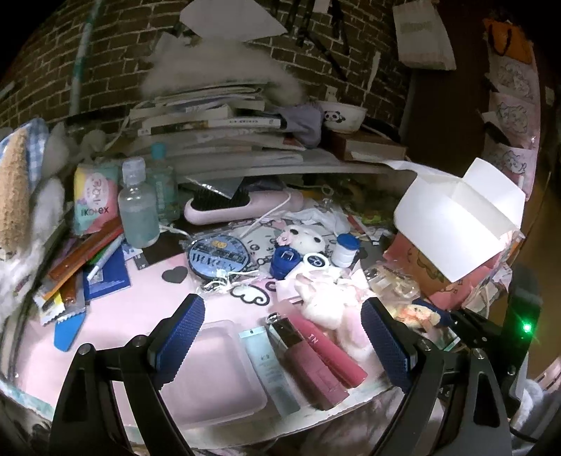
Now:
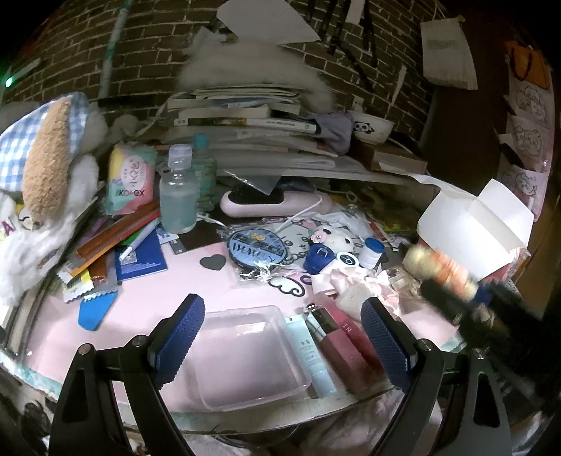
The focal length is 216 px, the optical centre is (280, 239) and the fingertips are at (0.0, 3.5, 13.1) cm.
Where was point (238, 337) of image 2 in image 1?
[194, 354]
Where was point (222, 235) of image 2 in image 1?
[184, 246]
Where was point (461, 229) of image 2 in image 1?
[442, 217]
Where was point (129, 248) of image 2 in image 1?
[95, 267]
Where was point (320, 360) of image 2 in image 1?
[282, 376]
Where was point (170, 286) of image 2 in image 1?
[135, 303]
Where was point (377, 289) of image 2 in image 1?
[350, 292]
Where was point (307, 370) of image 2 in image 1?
[267, 388]
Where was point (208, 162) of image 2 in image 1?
[167, 171]
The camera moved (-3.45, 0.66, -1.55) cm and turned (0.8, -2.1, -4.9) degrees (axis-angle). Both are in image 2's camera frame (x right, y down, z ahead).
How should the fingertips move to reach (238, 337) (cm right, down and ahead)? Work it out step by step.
In image 1: (194, 354)
Lens distortion: too large to triangulate
Depth by eye ≈ 16.5 cm
Right of the camera ≈ -3.5 cm
Down from the camera ≈ 8.2 cm
Offset = (right, down, depth) − fingertips = (-3.5, 8.2, 16.5) − (0.0, 3.5, 13.1) = (-3.5, 4.7, 3.4) cm
If I closed now, would that point be between the fingertips? no
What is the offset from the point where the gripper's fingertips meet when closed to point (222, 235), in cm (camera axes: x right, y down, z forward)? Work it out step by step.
In image 1: (184, 246)
Lens distortion: too large to triangulate
Depth by eye ≈ 27.1 cm
Right of the camera = (x − centre x) × depth / focal length = (222 − 280) × 27.1 / 216 = -7.3 cm
Down from the camera = (y − centre y) × depth / focal length = (235 − 239) × 27.1 / 216 = -0.5 cm
Offset = (right, down, depth) − fingertips = (-7.3, -0.5, 27.1) − (0.0, 3.5, 13.1) = (-7.3, -4.0, 14.0) cm
If I closed now, would that point be between the fingertips? no
